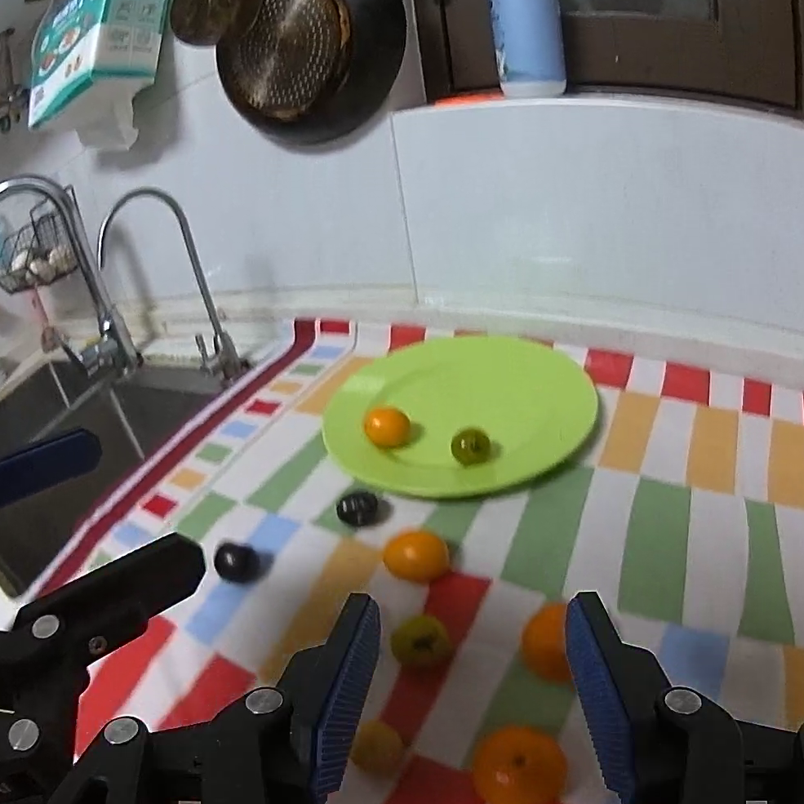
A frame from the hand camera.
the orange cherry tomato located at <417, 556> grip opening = 4 centimetres
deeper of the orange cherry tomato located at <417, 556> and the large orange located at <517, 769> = the orange cherry tomato
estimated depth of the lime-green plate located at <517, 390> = 42 centimetres
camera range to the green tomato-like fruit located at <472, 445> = 34 centimetres
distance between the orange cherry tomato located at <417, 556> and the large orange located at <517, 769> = 13 centimetres
